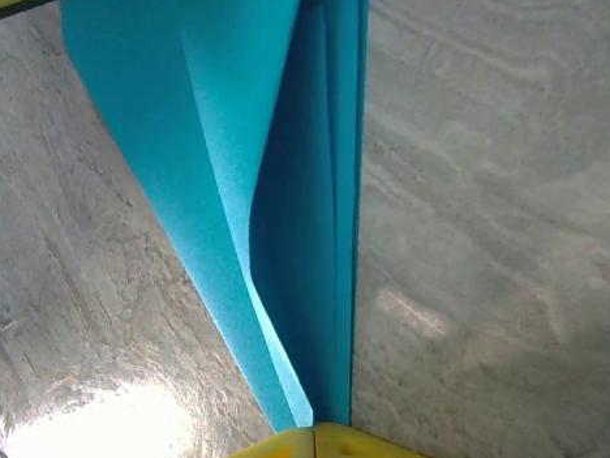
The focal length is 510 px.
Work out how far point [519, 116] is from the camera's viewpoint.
About 6.4 centimeters.
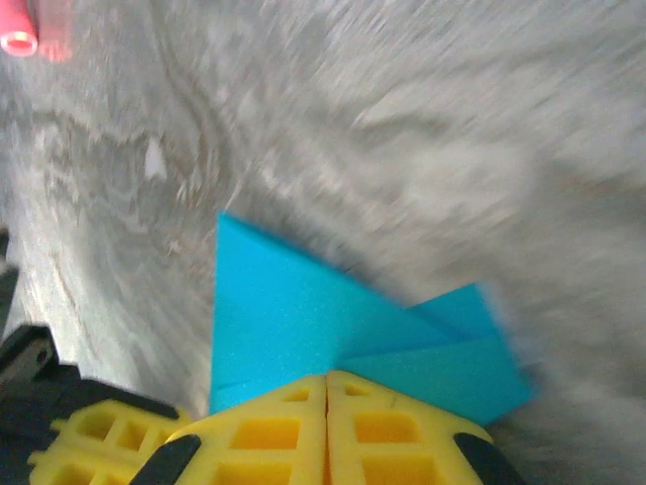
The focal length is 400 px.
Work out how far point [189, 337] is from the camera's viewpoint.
About 15.5 centimeters.
